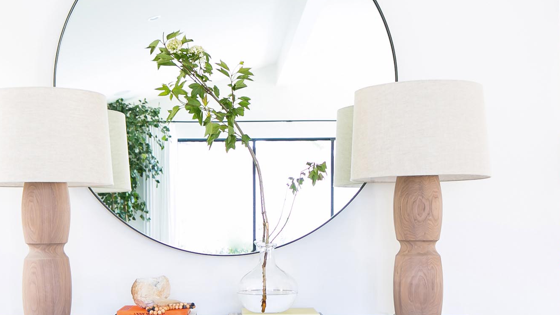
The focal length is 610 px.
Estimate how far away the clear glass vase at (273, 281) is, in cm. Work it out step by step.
Endpoints: (259, 241), (259, 312)
True size: about 25.3 cm
Size in pixels = 312 - 241 = 71 px
Distance from the camera = focal length * true size / size in pixels = 610 * 25.3 / 71 = 217.4 cm
